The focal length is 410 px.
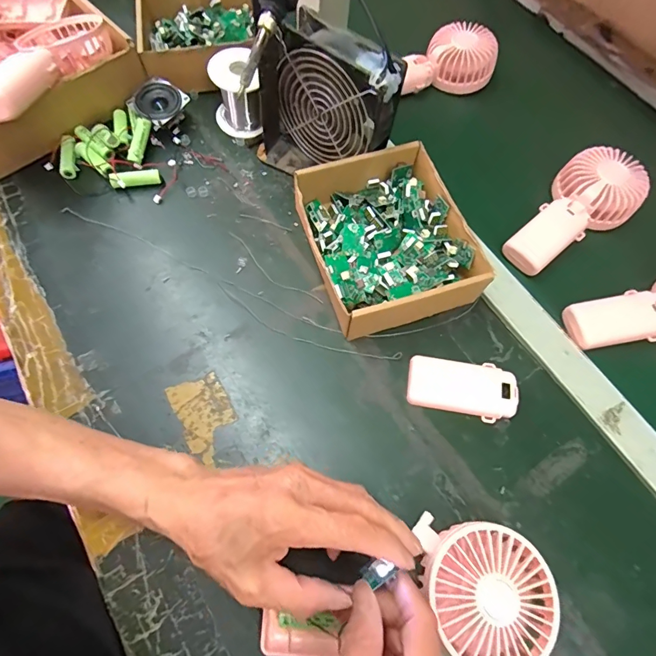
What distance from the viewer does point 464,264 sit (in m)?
0.388

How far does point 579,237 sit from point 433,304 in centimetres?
19.8

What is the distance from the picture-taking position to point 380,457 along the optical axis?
348mm

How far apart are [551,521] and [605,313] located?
199mm

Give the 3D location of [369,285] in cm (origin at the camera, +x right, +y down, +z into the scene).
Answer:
(3.8, -3.9, 38.0)

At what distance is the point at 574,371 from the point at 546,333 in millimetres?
42

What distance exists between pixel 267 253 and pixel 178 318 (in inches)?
4.22

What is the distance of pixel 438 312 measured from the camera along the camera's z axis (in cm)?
39.2

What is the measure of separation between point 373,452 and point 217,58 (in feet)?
1.399

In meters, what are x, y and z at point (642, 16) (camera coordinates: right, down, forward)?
(0.430, -0.425, 0.565)

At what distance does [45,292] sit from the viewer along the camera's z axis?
0.387m

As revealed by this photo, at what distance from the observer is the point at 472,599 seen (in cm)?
27.2

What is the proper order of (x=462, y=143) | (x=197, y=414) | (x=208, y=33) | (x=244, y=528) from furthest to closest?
(x=462, y=143) → (x=208, y=33) → (x=197, y=414) → (x=244, y=528)

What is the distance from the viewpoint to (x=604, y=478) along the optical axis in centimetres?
34.5

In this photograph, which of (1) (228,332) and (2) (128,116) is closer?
(1) (228,332)

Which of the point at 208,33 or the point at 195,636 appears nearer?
the point at 195,636

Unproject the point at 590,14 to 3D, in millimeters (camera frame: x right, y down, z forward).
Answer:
(367, -438, 578)

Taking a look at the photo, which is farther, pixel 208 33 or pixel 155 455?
pixel 208 33

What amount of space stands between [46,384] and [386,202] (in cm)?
35.6

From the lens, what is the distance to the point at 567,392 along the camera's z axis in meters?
0.377

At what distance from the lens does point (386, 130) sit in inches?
16.37

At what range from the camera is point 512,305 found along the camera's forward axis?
40.6 centimetres

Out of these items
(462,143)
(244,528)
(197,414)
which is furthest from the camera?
(462,143)
